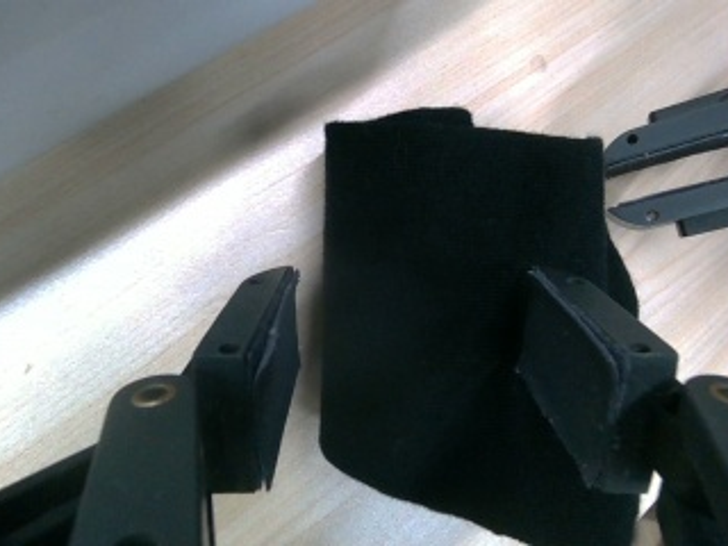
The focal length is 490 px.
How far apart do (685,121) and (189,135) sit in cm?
13.8

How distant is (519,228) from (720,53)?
6.55 inches

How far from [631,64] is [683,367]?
0.112m

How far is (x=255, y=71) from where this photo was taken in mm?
134

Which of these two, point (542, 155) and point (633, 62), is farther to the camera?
point (633, 62)

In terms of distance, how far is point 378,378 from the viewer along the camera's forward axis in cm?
9.5

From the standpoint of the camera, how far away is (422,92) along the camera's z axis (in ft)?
0.492

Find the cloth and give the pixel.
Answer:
(449,342)

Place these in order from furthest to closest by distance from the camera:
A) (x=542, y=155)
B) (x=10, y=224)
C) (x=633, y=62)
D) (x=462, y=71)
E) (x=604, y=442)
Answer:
(x=633, y=62), (x=462, y=71), (x=10, y=224), (x=542, y=155), (x=604, y=442)

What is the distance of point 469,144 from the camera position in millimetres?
90

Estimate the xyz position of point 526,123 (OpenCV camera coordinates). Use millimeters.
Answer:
(53, -49, 162)

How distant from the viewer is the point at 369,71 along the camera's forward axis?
14.5cm

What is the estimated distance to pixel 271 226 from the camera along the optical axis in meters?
0.135

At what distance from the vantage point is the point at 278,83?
0.447 ft

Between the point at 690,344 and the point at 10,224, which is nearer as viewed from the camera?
the point at 10,224

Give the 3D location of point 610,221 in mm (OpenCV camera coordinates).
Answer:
(78, -16, 156)

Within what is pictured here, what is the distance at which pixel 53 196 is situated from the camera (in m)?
0.119

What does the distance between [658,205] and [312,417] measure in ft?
0.382
